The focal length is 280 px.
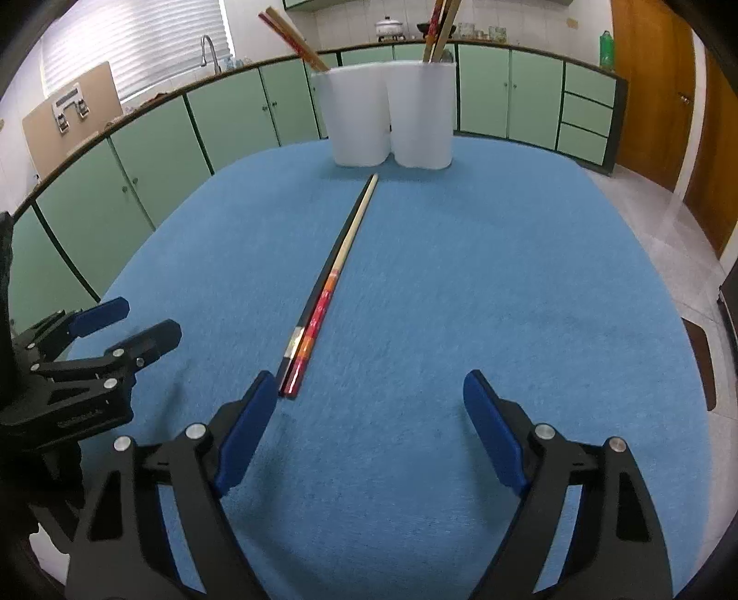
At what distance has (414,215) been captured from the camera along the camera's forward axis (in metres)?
0.227

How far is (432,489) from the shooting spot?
10.0cm

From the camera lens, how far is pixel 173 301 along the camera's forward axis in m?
0.200

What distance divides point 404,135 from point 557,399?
10.90 inches

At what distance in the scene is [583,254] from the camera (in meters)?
0.177

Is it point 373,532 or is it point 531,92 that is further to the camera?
point 531,92

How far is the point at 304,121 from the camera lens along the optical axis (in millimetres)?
1605

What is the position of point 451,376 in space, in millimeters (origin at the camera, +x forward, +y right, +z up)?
(134, 41, -37)

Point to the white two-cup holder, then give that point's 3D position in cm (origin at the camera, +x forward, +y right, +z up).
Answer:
(392, 118), at (25.3, 2.4, 19.4)

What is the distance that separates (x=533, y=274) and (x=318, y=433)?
16.5cm

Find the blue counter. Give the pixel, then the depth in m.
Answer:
(508, 286), 0.166 m

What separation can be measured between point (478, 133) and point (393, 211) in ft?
6.472

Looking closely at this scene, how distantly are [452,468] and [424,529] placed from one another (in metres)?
0.030

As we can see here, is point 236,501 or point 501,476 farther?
point 236,501

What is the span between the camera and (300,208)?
25.9cm

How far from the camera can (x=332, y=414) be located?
12.9 centimetres

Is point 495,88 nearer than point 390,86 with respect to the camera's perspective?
No

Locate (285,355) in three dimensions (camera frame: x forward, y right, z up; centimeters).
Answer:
(15.0, -4.7, -2.9)

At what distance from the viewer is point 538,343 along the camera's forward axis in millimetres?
137
